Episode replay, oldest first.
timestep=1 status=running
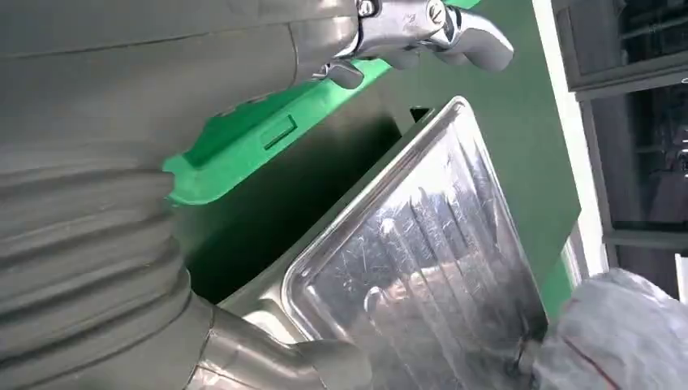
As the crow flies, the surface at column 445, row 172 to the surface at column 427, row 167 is 23 mm.
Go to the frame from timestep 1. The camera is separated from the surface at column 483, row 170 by 307 mm.
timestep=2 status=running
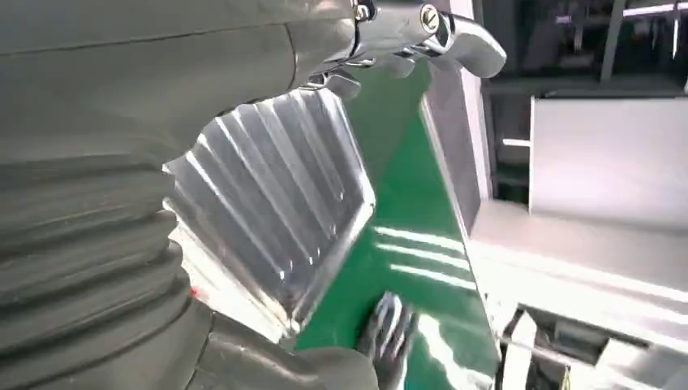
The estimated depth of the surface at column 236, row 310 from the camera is 356 mm.
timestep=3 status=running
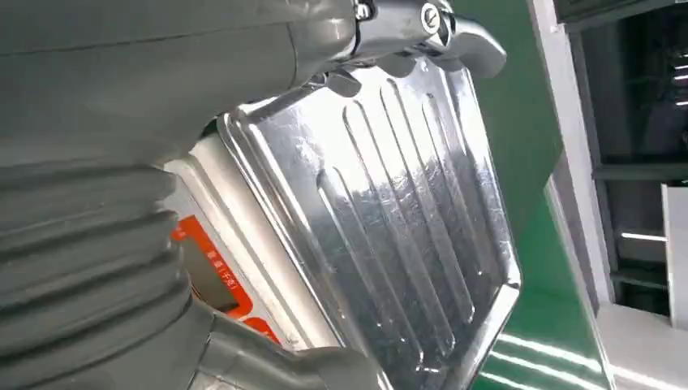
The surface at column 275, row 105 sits 192 mm from the camera.
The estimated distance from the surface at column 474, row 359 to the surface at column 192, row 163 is 313 mm.
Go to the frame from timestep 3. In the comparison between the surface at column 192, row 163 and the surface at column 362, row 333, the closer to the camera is the surface at column 192, row 163.
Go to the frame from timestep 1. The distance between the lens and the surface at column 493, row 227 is 319 mm.
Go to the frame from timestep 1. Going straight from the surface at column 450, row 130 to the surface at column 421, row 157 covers 43 mm.
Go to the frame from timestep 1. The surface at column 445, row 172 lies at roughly 276 mm from the camera.
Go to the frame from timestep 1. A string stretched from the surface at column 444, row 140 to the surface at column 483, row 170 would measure 59 mm.
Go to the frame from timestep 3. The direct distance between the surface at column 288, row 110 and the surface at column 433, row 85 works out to 151 mm.
